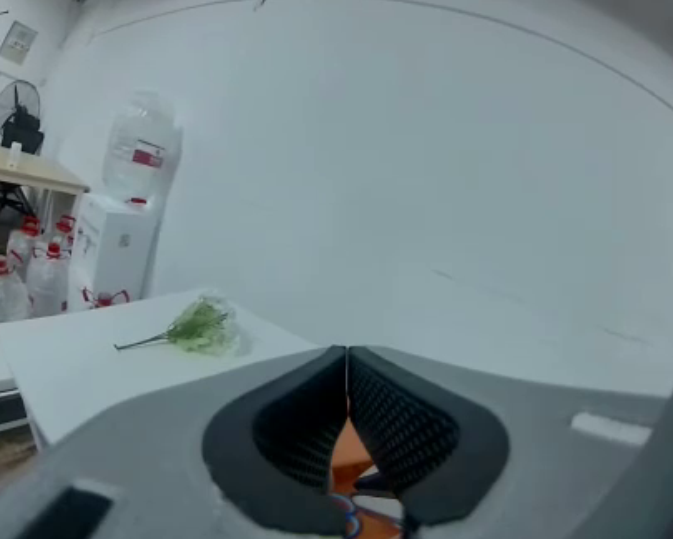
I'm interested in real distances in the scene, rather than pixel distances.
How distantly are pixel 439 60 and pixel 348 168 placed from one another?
58.7cm

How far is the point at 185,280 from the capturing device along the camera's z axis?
3.519ft

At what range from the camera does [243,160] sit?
0.958m

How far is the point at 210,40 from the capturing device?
981mm

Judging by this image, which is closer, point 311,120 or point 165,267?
point 311,120

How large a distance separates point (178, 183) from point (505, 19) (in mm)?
1713

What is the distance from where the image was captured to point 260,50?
0.908 m

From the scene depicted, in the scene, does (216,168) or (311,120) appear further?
(216,168)

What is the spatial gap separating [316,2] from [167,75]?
98.3 centimetres

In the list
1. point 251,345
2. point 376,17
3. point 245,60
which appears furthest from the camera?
point 245,60

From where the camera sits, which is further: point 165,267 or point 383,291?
point 165,267

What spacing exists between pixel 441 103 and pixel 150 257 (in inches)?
58.91

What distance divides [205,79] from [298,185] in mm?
860

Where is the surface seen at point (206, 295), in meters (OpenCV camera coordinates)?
(-0.313, 0.069, 0.582)

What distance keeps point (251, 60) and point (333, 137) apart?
0.641 m

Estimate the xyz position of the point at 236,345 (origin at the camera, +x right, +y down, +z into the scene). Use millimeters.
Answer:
(-219, 171, 541)

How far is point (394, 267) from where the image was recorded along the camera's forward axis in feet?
2.764

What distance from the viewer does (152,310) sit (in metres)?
0.547

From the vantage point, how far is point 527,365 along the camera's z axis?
2.477 ft

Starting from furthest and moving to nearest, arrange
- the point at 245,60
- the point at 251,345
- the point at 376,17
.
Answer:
1. the point at 245,60
2. the point at 376,17
3. the point at 251,345

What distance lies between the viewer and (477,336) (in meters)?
0.793

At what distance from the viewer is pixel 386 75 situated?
78.5cm

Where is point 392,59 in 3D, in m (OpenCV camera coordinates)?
(0.224, -0.830, 0.771)
